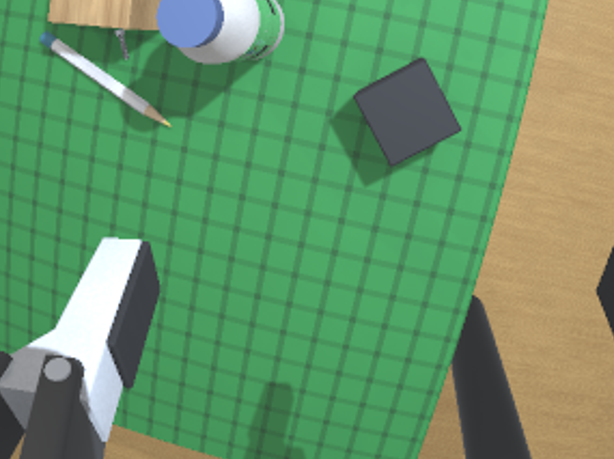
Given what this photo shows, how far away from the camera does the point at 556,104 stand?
3.635 ft

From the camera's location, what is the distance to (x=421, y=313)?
1.426ft

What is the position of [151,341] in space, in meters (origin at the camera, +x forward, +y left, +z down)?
(0.474, 0.123, 0.091)

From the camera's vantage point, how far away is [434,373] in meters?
0.448

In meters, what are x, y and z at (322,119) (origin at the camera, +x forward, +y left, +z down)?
(0.403, -0.010, -0.073)

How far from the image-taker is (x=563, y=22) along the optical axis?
105.9 cm

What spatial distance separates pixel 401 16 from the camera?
0.376m

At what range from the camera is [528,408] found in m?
1.310

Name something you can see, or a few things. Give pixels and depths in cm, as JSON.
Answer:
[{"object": "pencil", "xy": [102, 78], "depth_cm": 40.7}, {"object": "bottle", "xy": [222, 20], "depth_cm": 27.7}, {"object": "block", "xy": [408, 110], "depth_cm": 34.7}]

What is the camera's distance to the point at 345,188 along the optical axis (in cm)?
41.5

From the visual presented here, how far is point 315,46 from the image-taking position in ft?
1.278
